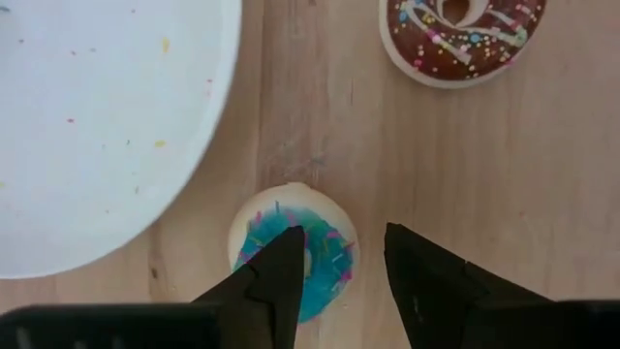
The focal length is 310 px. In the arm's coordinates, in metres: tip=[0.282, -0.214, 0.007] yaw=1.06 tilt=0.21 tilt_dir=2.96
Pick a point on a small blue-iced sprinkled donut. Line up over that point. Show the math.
Small blue-iced sprinkled donut: at (329, 255)
Going straight down, the gripper lands at: (341, 230)
Gap right in the image ≈ -0.005 m
Gap up in the image ≈ -0.008 m
Image right, in the arm's axes = (cos(yaw), sin(yaw)) = (cos(1.06), sin(1.06)) = (0.489, 0.872)
Image up, in the arm's axes = (-sin(yaw), cos(yaw)) = (-0.872, 0.489)
Move = gap right * image right + gap up * image up = -0.005 * (0.489, 0.872) + (-0.008) * (-0.872, 0.489) = (0.005, -0.008) m
New position = tip + move = (0.282, -0.214) + (0.005, -0.008) = (0.287, -0.222) m
Distance to move = sqrt(0.005^2 + (-0.008)^2) = 0.009 m
Lined up already (within 0.02 m)? 0.009 < 0.02, so yes
